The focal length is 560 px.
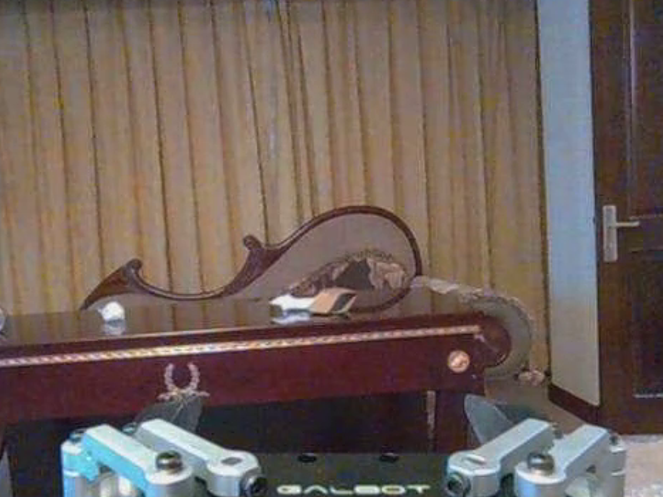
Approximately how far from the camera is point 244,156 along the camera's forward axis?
312.5cm

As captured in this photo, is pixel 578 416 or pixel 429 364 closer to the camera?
pixel 429 364

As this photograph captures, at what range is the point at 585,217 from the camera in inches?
99.91

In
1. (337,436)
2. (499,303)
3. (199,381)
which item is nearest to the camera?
(199,381)

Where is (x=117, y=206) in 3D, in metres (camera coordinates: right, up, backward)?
(-1.202, 0.234, -3.074)

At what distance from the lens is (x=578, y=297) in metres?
2.624

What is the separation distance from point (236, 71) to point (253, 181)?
61.4cm

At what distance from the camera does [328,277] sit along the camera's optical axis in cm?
240.4

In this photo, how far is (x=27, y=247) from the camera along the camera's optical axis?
3.029 m

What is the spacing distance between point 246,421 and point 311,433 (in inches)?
7.11

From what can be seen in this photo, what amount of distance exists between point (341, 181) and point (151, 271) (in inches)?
47.22

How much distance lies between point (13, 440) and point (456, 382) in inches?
46.66

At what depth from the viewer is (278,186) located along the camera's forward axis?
10.386 ft

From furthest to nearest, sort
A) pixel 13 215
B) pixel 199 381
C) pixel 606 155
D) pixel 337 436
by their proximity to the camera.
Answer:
pixel 13 215 → pixel 606 155 → pixel 337 436 → pixel 199 381

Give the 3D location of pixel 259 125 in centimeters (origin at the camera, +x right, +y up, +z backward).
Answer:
(-40.9, 68.7, -314.5)

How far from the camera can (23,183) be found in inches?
118.75

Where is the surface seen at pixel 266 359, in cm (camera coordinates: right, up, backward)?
(-12.6, -21.4, -105.3)

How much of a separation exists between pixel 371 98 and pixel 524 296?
1465 millimetres

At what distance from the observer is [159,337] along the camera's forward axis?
1.033 meters

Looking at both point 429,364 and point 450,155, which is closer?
point 429,364

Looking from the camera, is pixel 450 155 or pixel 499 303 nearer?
pixel 499 303

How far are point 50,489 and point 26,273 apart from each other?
6.320 ft

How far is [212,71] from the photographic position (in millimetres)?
3111
